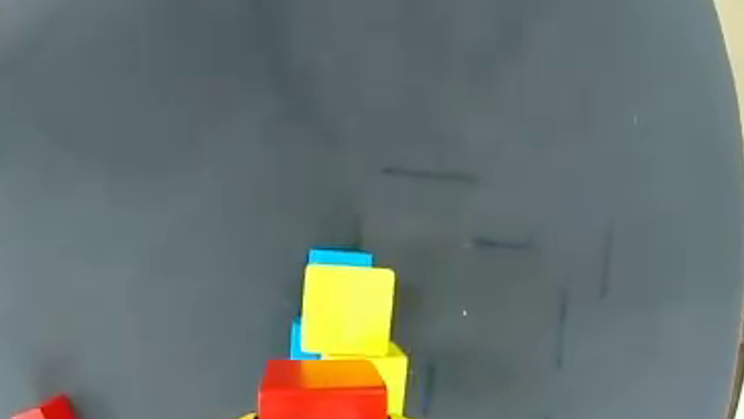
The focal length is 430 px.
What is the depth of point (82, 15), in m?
0.226
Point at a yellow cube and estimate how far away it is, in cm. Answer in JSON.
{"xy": [346, 297], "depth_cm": 14.5}
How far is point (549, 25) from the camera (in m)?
0.236
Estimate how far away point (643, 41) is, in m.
0.238
